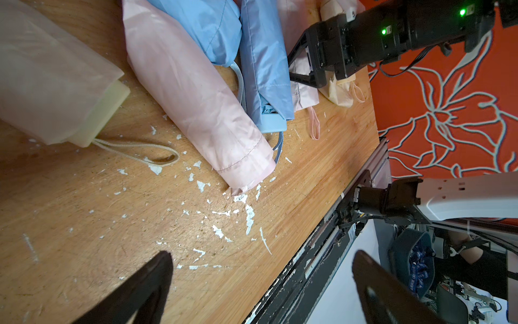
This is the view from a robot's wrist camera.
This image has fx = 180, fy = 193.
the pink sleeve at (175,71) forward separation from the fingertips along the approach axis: 0.104 m.
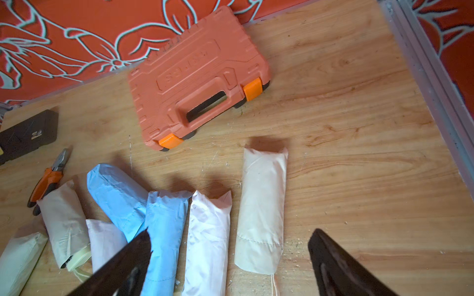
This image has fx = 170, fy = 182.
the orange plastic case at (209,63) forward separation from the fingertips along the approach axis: 0.286 m.
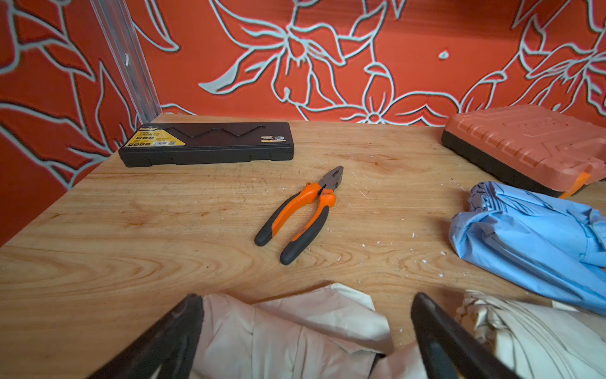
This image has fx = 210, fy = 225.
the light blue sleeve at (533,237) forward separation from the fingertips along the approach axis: 0.079 m.
